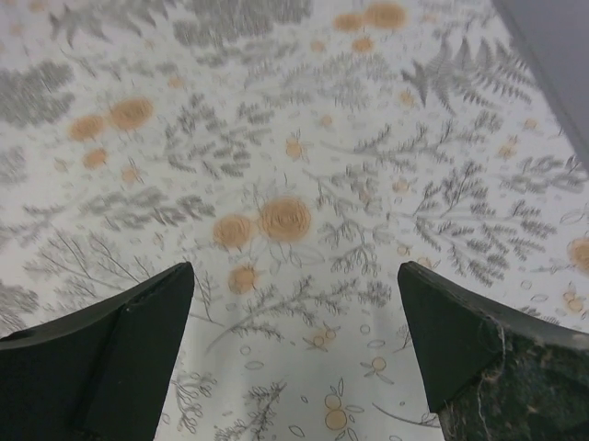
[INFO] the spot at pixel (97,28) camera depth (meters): 0.389
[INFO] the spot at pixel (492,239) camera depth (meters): 0.266
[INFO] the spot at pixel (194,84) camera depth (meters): 0.346
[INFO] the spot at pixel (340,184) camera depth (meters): 0.290
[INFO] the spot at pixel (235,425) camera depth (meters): 0.215
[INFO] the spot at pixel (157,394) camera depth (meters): 0.113
